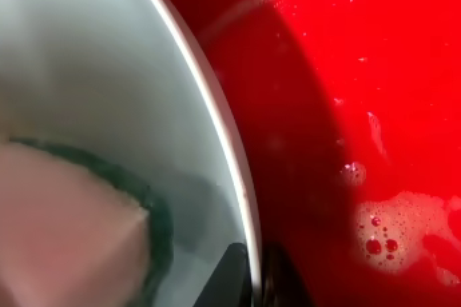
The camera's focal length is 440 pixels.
Lining up the fingers on the foamy pink sponge means moving them 4.6 cm to the left and 0.9 cm up.
Seen from the camera, the foamy pink sponge lies at a depth of 9.0 cm.
